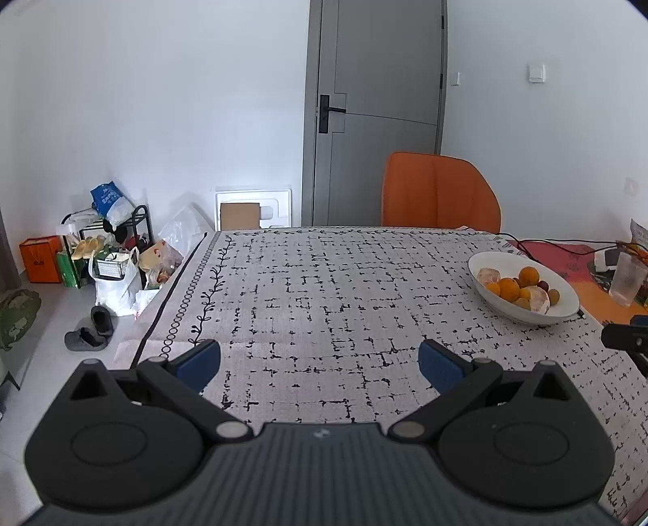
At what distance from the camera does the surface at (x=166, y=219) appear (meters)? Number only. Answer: 1.746
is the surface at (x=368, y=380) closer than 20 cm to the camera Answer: no
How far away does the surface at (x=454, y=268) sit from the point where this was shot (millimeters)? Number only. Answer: 496
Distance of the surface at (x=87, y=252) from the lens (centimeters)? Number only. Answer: 149.6
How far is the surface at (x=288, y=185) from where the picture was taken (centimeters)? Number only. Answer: 176.5
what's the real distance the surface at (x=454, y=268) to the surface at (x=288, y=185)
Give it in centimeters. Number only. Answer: 143.4
